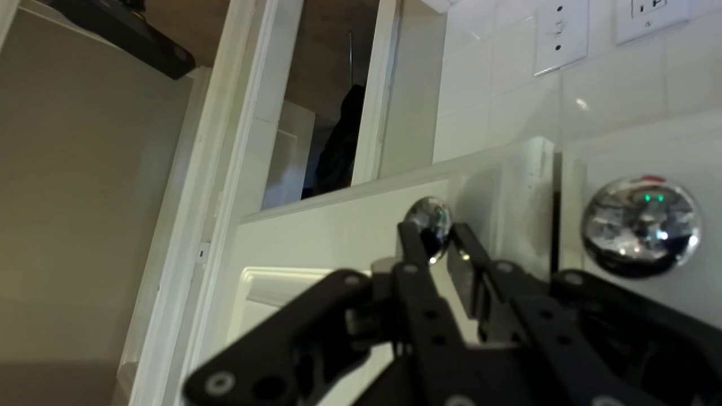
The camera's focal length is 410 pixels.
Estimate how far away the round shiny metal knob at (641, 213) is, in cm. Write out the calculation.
True span ≈ 3.0 cm
Endpoints: (641, 176), (641, 277)
Span in the image = 277 - 176 = 101 px
Depth = focal length × true span / span in the image = 410 × 3.0 / 101 = 12.2 cm
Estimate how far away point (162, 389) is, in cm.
166.8
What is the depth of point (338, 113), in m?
3.402
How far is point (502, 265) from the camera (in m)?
0.128
